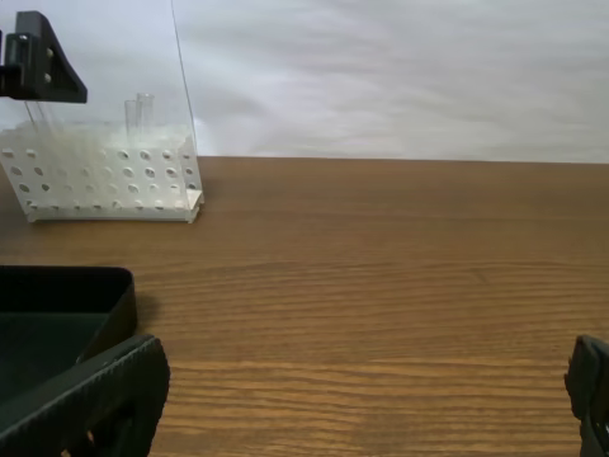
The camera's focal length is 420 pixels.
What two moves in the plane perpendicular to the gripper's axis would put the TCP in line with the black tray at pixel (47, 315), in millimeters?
260 left; 142 down
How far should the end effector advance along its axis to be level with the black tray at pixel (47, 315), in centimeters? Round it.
18
